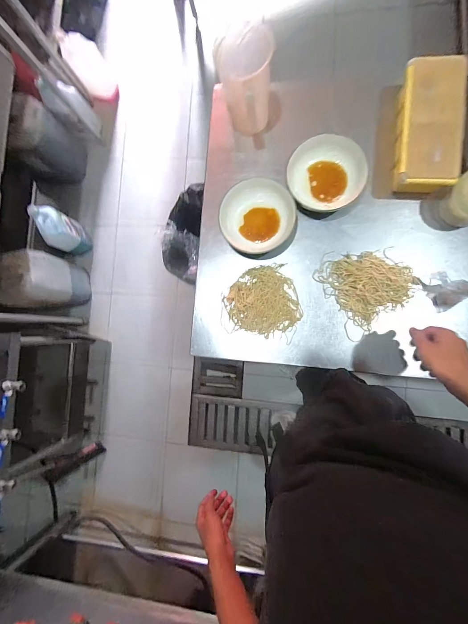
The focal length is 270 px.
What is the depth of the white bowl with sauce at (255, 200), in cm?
63.7
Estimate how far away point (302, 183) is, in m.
0.595
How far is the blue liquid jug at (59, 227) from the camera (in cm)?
152.6
